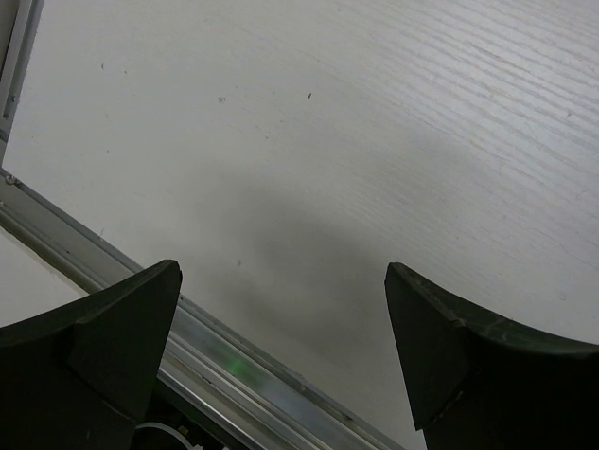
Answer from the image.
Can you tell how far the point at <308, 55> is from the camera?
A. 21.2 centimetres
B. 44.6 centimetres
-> A
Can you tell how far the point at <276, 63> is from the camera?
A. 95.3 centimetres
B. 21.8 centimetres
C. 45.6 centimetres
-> B
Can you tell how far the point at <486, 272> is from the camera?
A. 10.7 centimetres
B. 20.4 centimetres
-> B
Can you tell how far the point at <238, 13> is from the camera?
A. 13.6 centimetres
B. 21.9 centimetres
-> B
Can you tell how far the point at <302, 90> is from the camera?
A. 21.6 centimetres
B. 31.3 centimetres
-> A
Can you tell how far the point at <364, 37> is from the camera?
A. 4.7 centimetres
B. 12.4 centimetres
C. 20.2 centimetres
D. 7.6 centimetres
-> C
